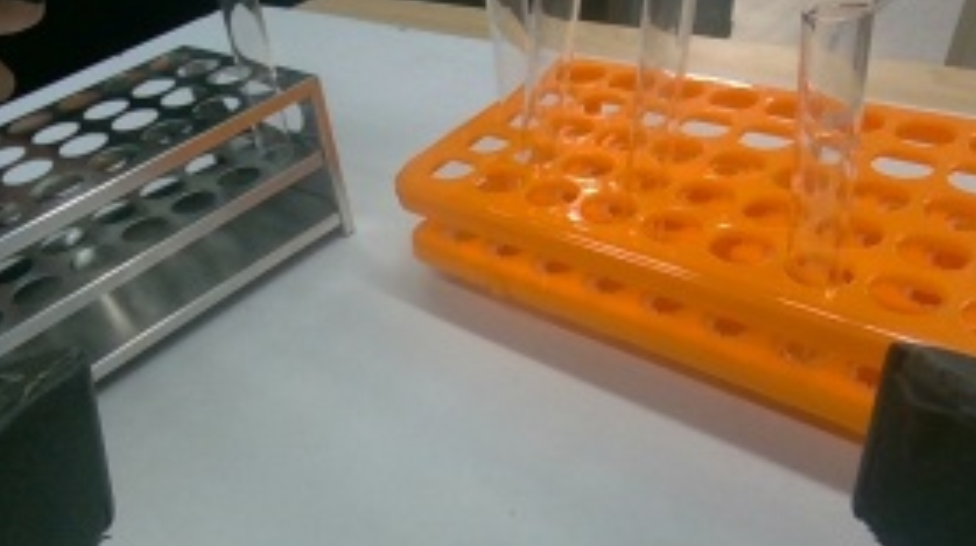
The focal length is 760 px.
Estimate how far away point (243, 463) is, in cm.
25.5
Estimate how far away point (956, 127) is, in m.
0.254
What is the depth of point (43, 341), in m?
0.277
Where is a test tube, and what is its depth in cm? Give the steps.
Location: (837, 19)
Opposite edges: (798, 144), (853, 147)
Size in the image = √((853 - 798)² + (147 - 144)²) = 55 px
Physical size ≈ 1.3 cm
Depth = focal length · physical size / size in the image = 760 · 1.3 / 55 = 18.0 cm
